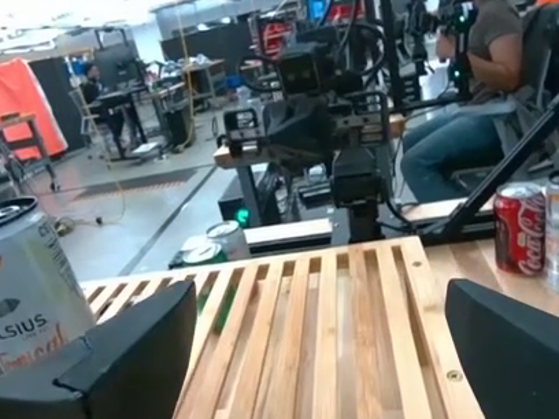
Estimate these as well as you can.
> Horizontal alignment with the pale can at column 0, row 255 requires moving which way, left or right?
Left.
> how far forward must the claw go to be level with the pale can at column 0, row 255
~11 centimetres.
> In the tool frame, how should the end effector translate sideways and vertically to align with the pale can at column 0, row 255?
Left: 16 centimetres, down: 4 centimetres.
